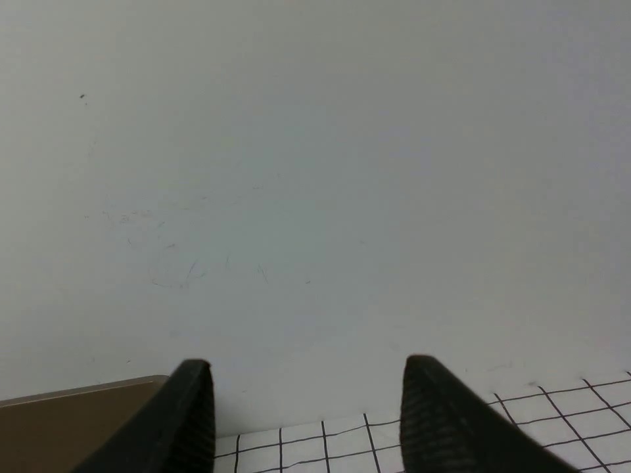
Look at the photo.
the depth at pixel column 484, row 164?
601 millimetres
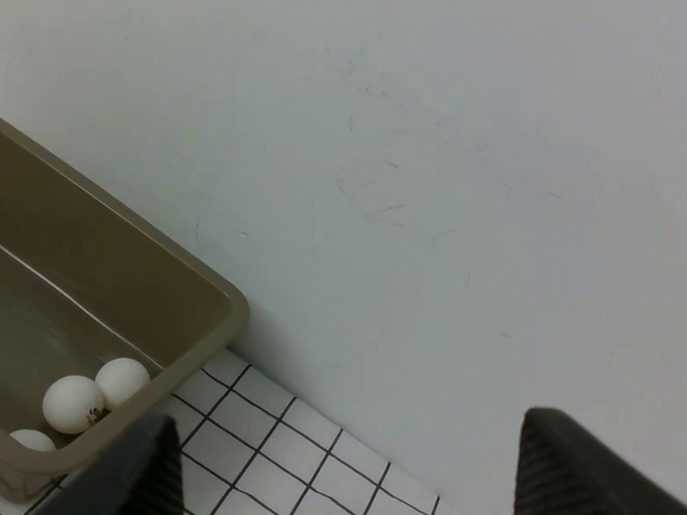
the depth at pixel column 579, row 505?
94 millimetres
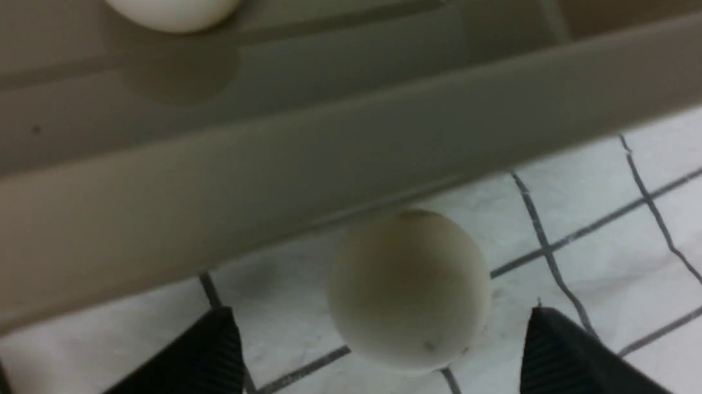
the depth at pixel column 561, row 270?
174 millimetres
